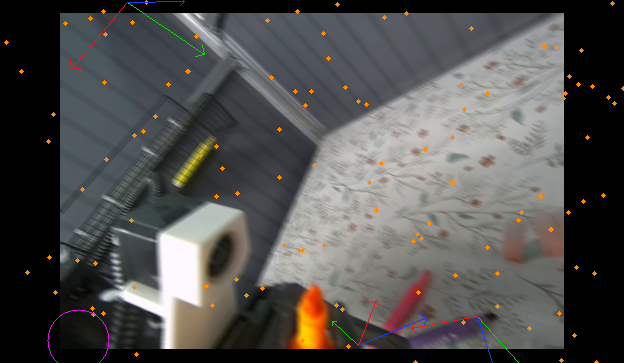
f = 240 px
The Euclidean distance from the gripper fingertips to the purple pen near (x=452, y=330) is 21.9cm.
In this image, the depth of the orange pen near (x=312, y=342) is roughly 6.8cm.
